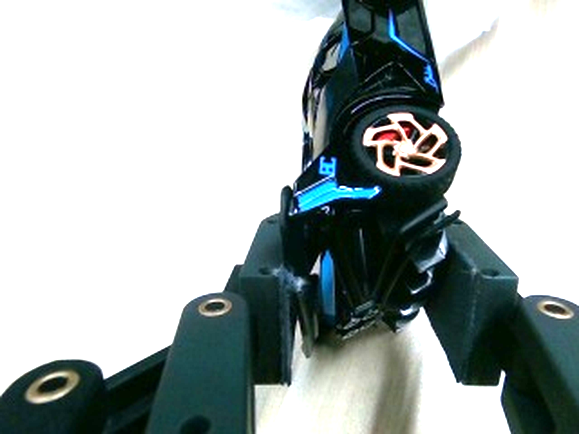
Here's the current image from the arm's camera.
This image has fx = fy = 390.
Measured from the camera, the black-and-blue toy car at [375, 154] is 0.069 m away.
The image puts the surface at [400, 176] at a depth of 0.067 m.
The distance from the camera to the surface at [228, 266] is 0.141 m.
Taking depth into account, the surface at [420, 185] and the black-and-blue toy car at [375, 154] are 0.010 m apart.
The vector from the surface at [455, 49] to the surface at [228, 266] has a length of 0.157 m.
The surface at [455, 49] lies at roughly 0.193 m from the camera.
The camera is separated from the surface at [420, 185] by 0.065 m.
